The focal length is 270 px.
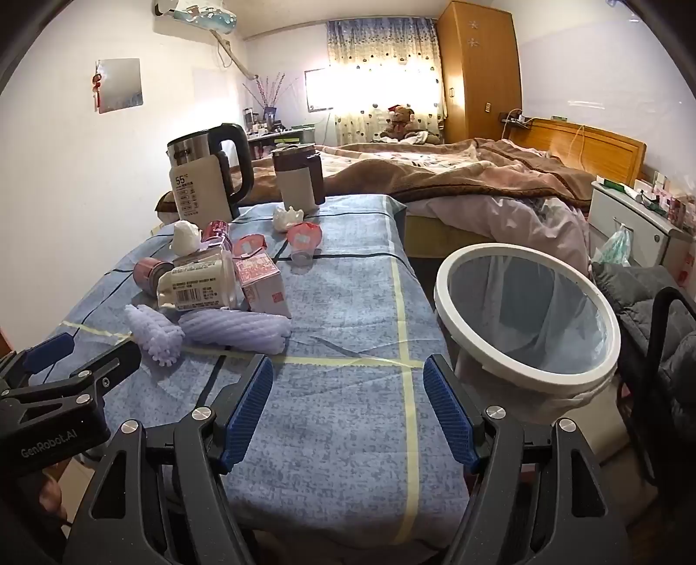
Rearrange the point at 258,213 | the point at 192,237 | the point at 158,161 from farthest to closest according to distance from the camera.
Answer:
the point at 158,161 > the point at 258,213 > the point at 192,237

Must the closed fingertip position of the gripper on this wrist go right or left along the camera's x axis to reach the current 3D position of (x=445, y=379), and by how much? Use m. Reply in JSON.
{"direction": "right", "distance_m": 0.035}

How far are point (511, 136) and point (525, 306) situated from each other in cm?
217.0

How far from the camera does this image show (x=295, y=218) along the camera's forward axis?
0.422m

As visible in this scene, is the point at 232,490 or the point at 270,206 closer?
the point at 232,490

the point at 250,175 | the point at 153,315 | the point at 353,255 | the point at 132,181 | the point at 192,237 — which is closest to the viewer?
the point at 153,315

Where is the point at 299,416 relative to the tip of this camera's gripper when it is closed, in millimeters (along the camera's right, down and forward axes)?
(-33, 48, 38)

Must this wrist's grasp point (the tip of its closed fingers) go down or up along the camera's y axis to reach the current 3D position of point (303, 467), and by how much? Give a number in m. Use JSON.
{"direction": "down", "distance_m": 0.070}

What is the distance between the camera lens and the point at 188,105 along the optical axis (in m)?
1.464

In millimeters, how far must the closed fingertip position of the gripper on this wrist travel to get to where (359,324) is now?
106

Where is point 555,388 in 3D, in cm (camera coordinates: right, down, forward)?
(16.7, 7.7, 15.5)

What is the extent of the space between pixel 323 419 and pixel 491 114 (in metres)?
2.496

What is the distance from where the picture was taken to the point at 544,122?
3.926ft

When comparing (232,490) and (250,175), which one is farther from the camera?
(250,175)

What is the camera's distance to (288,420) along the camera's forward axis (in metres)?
0.164

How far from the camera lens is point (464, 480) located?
0.393 ft

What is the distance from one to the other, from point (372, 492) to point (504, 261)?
34.5cm

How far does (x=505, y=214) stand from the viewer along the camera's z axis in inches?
28.88

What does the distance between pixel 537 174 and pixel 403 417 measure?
1.207 meters

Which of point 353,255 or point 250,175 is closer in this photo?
point 353,255

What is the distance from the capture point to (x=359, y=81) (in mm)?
2221

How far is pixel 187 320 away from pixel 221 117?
2646 mm

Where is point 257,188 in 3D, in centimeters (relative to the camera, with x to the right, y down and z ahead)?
(-32.0, -37.4, 87.8)

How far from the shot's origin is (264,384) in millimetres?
101

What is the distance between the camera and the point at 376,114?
2.436m

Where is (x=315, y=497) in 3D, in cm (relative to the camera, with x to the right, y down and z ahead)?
(-1.8, 11.9, 12.1)

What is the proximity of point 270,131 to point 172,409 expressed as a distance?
3.019m
